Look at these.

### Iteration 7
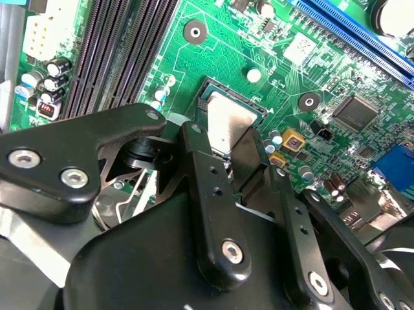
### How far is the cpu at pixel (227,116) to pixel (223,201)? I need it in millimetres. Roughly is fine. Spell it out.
seventy-seven millimetres

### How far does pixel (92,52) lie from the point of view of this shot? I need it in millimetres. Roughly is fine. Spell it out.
one hundred thirty-two millimetres

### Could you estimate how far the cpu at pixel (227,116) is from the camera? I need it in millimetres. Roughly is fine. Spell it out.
one hundred forty-nine millimetres

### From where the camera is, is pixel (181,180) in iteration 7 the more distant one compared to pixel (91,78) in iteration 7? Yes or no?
no


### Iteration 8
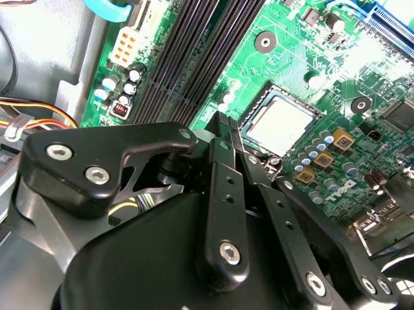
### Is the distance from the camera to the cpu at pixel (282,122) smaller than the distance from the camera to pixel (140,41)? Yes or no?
no

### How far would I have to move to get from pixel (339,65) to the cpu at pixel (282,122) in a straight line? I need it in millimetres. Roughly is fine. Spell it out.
forty-six millimetres


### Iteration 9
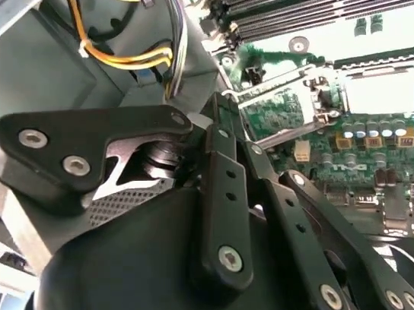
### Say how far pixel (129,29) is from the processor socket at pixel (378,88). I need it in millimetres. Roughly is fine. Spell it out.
one hundred fifty-nine millimetres


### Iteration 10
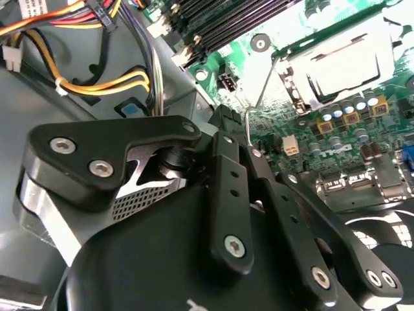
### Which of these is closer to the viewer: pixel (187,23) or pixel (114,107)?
pixel (187,23)

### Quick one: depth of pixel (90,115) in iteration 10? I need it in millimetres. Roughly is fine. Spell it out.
two hundred twenty-five millimetres

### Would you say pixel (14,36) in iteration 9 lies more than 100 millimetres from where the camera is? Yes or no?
yes

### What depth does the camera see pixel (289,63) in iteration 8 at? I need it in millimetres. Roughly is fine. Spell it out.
one hundred forty-eight millimetres

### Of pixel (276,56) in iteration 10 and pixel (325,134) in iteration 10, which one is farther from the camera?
pixel (325,134) in iteration 10

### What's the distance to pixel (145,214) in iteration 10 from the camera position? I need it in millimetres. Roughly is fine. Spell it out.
seventy-three millimetres

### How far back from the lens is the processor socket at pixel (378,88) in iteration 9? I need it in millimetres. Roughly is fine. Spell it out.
one hundred sixty-seven millimetres

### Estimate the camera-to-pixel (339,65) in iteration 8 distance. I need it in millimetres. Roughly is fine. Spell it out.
one hundred forty-seven millimetres

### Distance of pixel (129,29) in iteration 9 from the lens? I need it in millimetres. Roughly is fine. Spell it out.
two hundred millimetres

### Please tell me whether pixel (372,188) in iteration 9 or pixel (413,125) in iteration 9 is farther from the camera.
pixel (372,188) in iteration 9

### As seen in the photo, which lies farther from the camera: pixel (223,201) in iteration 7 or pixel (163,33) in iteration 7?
pixel (163,33) in iteration 7

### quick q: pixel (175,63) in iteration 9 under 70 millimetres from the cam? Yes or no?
no

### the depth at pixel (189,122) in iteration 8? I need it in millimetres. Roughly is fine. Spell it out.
one hundred seventy millimetres

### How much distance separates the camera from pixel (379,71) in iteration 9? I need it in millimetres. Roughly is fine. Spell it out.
one hundred sixty-one millimetres

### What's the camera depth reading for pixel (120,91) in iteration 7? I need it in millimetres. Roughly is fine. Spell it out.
one hundred forty-four millimetres

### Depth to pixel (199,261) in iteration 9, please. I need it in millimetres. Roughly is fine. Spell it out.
sixty-four millimetres

